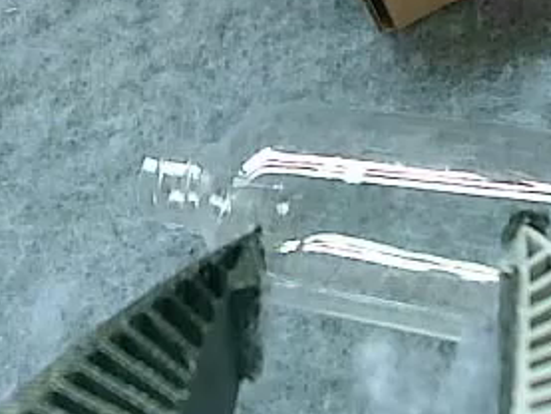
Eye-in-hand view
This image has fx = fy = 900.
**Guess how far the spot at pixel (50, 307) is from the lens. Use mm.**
The spot at pixel (50, 307) has a depth from the camera of 220 mm.

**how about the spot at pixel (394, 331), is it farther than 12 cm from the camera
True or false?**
True.

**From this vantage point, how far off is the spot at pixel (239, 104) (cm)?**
The spot at pixel (239, 104) lies at roughly 21.6 cm from the camera.

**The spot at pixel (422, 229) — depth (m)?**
The spot at pixel (422, 229) has a depth from the camera of 0.194 m.

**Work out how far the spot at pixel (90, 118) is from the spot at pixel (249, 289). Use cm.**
Between the spot at pixel (90, 118) and the spot at pixel (249, 289), the distance is 11.5 cm.

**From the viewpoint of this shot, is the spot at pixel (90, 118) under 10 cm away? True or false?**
False.

